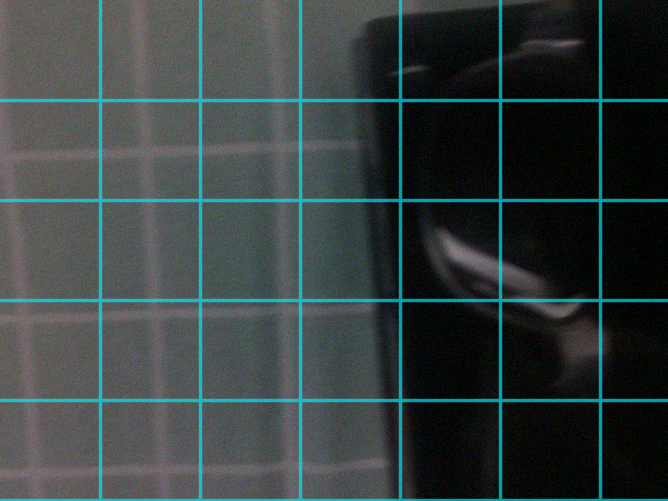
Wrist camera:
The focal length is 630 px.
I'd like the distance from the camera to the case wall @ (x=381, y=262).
155 mm.
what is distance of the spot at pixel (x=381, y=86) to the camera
146 mm.
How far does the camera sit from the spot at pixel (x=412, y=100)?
145 mm.
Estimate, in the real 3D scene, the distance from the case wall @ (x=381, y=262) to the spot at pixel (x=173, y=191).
70 mm.
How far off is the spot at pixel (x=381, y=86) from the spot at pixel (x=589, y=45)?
46 mm.
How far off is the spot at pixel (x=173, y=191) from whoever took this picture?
186 mm.
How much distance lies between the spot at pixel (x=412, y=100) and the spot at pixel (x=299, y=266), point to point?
64 mm.
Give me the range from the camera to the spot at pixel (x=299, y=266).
186 mm.
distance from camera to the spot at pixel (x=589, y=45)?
141 mm.
